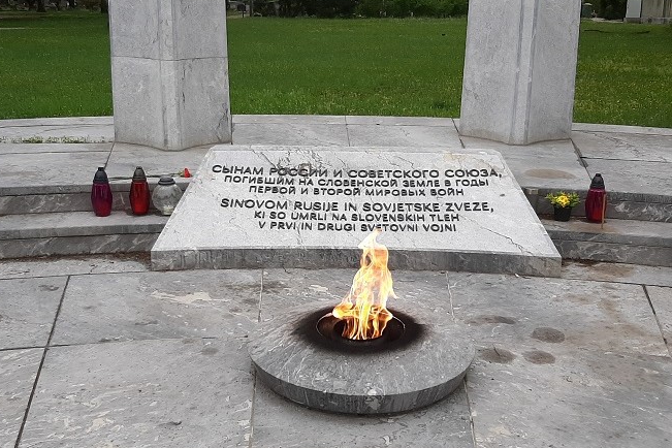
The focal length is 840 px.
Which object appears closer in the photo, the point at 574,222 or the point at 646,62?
the point at 574,222

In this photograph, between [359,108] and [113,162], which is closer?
[113,162]

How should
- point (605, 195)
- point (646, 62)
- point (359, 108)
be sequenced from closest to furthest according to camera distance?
point (605, 195), point (359, 108), point (646, 62)

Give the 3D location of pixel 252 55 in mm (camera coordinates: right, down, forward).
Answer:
(-2467, -4972, 24788)

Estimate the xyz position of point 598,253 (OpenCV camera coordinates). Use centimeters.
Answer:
(242, 27, 784)

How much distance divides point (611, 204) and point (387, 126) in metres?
3.79

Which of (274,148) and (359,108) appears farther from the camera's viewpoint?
(359,108)

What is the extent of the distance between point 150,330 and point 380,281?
1756 mm

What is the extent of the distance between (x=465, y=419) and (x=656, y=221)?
428 cm

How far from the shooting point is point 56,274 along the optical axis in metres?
7.22

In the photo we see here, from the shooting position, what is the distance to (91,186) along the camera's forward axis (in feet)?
26.9

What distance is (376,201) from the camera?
306 inches

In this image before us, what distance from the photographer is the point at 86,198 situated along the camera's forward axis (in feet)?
27.1

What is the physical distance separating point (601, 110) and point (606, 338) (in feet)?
30.4

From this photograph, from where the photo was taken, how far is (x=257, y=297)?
264 inches

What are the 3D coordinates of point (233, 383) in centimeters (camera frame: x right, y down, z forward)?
(-64, 100, 527)

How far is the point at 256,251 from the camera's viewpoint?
726cm

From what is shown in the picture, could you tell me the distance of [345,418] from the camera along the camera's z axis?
4857 mm

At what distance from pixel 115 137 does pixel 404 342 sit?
247 inches

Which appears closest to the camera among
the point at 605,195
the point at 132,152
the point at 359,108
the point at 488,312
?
the point at 488,312

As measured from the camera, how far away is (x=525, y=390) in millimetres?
5248

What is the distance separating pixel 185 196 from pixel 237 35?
26.7 meters

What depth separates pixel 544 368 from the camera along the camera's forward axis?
5.56 metres
